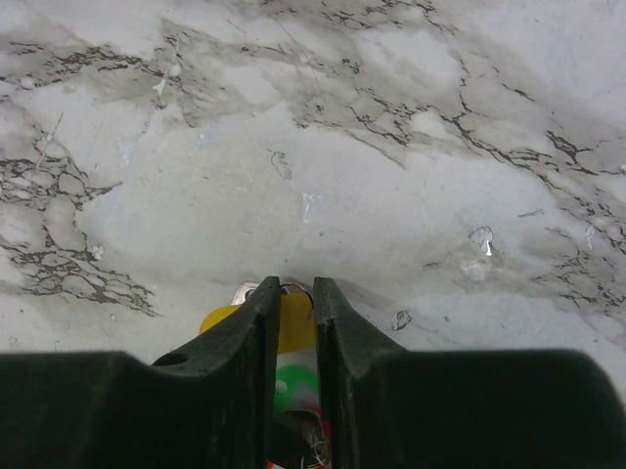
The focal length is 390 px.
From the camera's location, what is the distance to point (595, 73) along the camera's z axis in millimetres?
146

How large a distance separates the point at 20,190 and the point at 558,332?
0.232 m

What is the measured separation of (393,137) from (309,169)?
36 mm

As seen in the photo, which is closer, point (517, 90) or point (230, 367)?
point (230, 367)

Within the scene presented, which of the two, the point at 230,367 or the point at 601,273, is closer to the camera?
the point at 230,367

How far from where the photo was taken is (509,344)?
5.96 inches

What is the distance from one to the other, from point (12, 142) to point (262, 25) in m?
0.120

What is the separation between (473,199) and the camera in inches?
5.94

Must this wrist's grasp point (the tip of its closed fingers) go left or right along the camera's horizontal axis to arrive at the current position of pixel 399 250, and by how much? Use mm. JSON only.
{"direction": "right", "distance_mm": 41}

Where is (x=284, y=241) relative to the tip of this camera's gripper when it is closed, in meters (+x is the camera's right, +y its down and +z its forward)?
(-0.006, -0.016, 0.008)

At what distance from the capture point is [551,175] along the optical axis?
0.148 metres

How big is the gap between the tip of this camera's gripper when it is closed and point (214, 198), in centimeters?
4.9

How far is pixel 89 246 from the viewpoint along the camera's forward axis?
0.164 meters

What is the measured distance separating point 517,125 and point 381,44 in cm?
6.2

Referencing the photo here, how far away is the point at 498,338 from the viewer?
0.152 meters

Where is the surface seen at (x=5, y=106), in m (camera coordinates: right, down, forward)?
(-0.135, -0.056, 0.166)

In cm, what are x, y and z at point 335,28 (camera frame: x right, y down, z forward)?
(0.8, -8.4, 15.4)

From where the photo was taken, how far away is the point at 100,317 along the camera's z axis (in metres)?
0.165

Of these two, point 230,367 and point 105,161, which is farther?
point 105,161

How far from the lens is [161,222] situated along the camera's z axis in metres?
0.162

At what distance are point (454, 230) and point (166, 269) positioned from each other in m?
0.119

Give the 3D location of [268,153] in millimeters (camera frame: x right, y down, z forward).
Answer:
(-19, -34, 157)

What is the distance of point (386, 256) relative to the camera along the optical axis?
0.506ft

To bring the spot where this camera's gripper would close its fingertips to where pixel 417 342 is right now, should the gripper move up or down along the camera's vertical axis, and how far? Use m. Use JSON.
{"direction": "down", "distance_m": 0.024}

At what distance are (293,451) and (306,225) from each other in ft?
0.290
